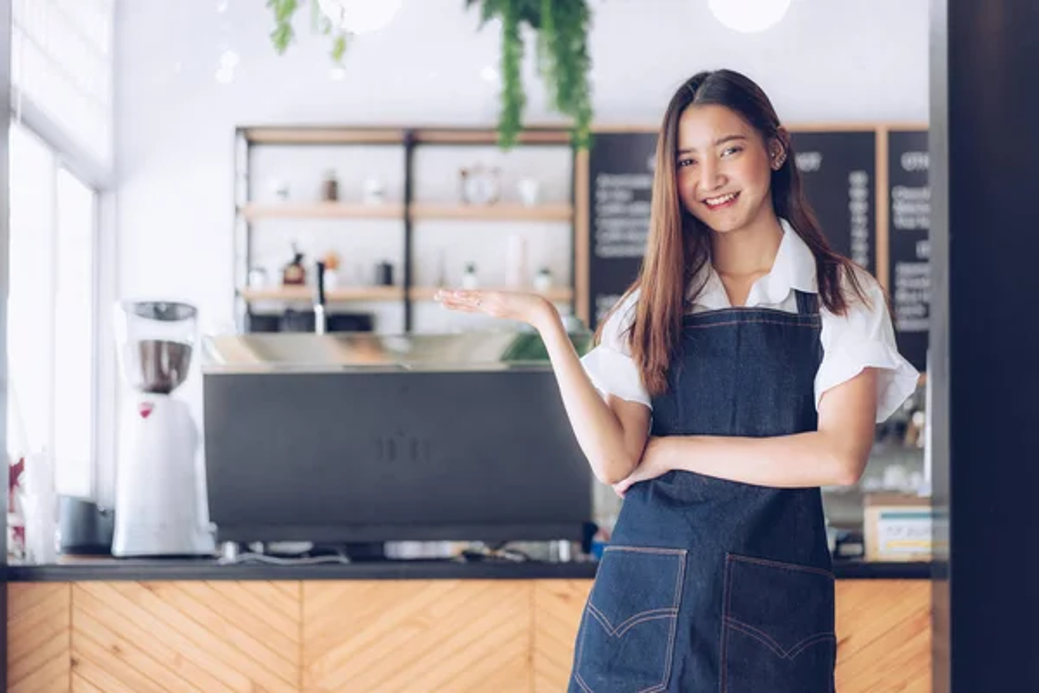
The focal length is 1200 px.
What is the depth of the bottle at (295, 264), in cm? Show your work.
Edge pixels: (294, 242), (293, 286)
Actual size ≈ 16.7 cm
Apparent size = √((294 − 293)² + (286 − 242)²) = 44 px
Distance = focal length × actual size ÷ apparent size = 1200 × 16.7 ÷ 44 = 455.5 cm
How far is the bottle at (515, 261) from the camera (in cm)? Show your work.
Edge pixels: (516, 234), (516, 289)
Actual size ≈ 21.3 cm
Apparent size = 289 − 234 = 55 px
Distance = focal length × actual size ÷ apparent size = 1200 × 21.3 ÷ 55 = 464.7 cm
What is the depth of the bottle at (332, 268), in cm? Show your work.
Edge pixels: (330, 249), (332, 291)
Actual size ≈ 16.1 cm
Apparent size = √((332 − 330)² + (291 − 249)²) = 42 px
Distance = focal length × actual size ÷ apparent size = 1200 × 16.1 ÷ 42 = 460.0 cm
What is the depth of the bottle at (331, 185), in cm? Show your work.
Edge pixels: (330, 168), (330, 202)
Actual size ≈ 13.0 cm
Apparent size = 202 − 168 = 34 px
Distance = focal length × actual size ÷ apparent size = 1200 × 13.0 ÷ 34 = 458.8 cm
